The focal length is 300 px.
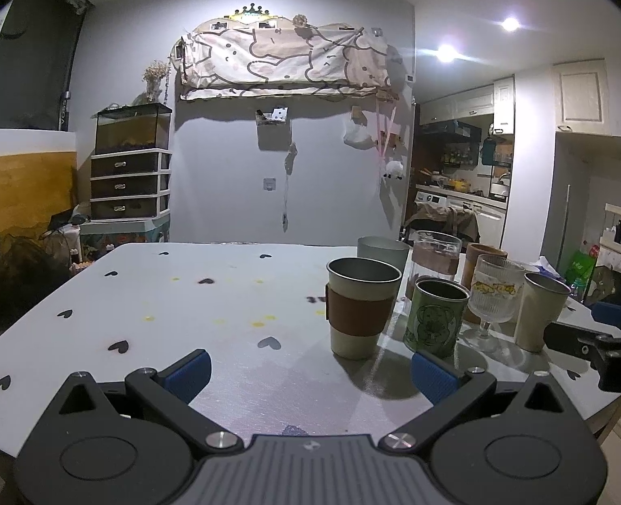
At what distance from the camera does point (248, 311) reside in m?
0.42

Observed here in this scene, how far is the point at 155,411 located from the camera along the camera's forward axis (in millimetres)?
67

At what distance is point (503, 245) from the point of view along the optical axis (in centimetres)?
188.8

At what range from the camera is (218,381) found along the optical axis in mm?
268

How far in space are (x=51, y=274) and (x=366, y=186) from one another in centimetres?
131.1

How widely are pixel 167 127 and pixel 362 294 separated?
4.053 feet

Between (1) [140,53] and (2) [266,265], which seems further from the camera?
(1) [140,53]

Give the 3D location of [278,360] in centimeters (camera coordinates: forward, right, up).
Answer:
(31.2, -3.5, -11.7)

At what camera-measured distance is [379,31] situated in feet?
3.76

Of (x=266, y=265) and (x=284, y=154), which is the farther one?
(x=284, y=154)

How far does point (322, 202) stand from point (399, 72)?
75.1 centimetres

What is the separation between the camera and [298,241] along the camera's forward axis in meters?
1.39

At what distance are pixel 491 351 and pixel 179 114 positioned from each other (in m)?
1.39

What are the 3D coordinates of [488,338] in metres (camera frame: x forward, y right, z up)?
(0.372, 0.260, -0.119)

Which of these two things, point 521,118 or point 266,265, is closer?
point 266,265

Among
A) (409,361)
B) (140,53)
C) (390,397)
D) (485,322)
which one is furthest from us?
(140,53)

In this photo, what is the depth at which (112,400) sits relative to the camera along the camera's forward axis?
2.93 inches

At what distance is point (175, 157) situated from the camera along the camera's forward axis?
1.22 metres

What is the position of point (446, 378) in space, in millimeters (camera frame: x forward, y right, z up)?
(101, 53, -47)

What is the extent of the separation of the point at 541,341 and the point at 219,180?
1280mm

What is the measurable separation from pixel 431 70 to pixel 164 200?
7.381ft

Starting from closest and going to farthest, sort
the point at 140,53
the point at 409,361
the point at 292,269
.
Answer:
1. the point at 409,361
2. the point at 292,269
3. the point at 140,53

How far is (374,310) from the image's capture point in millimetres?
301
